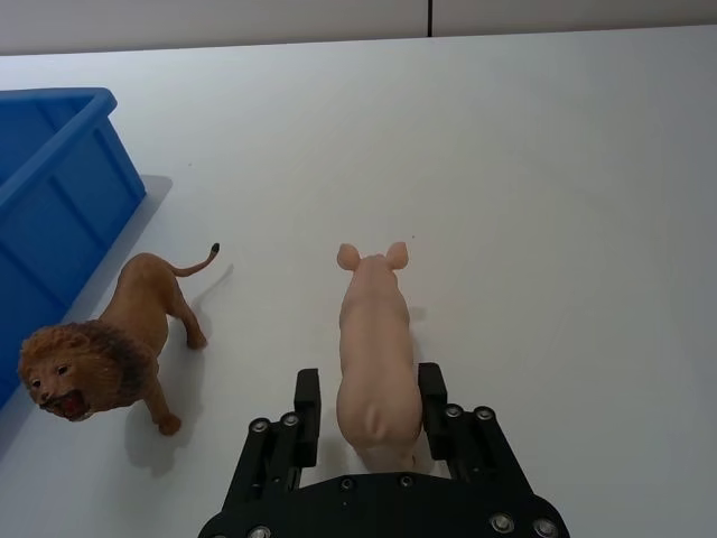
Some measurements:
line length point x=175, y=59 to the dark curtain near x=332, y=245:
Not in the image
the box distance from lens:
22.2 centimetres
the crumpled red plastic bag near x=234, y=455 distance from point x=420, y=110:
Not in frame
